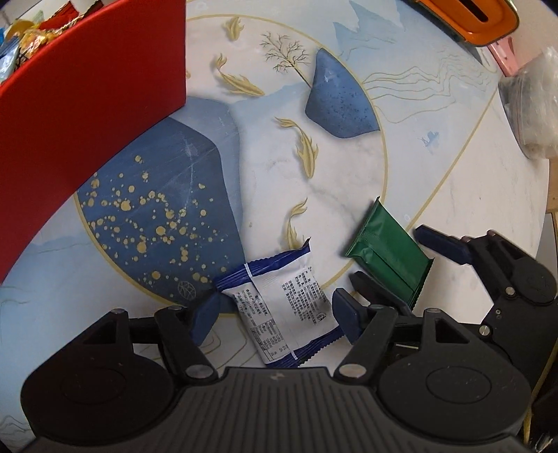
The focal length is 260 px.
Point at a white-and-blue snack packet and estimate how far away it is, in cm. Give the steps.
Pixel: (283, 307)
Edges: (244, 325), (324, 295)
Size in pixels = √((324 - 244)² + (325 - 295)²) = 85 px
Real size ≈ 5.2 cm
Distance from the camera = focal length · real size / size in pixels = 260 · 5.2 / 85 = 15.9 cm
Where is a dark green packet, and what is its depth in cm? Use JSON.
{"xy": [382, 247], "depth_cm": 19.0}
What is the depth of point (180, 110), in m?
0.159
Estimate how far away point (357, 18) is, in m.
0.210
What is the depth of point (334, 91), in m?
0.195
